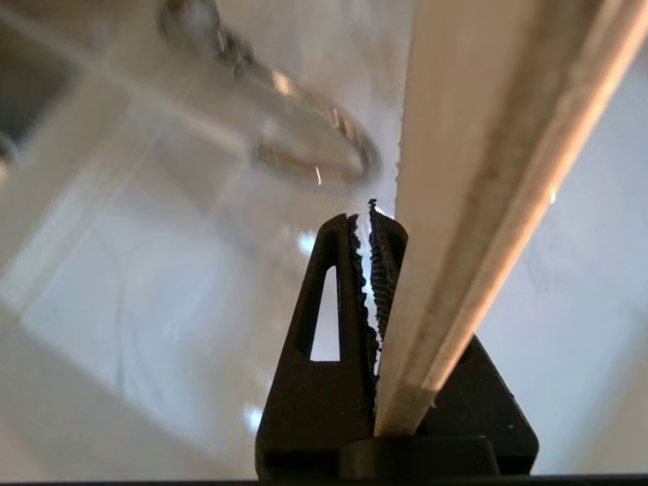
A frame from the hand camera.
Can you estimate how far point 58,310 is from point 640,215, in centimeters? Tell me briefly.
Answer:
Close to 77.2 cm.
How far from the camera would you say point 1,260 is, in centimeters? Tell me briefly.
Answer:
It's 52.8 cm away.
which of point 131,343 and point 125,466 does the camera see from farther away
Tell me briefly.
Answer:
point 131,343
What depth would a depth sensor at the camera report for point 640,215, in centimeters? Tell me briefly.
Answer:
That's 58.1 cm.
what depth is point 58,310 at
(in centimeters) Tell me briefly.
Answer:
That's 54.9 cm.
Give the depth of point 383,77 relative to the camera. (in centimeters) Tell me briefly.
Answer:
59.4 cm from the camera.
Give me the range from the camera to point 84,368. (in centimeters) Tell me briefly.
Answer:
The camera is 53.7 cm from point 84,368.
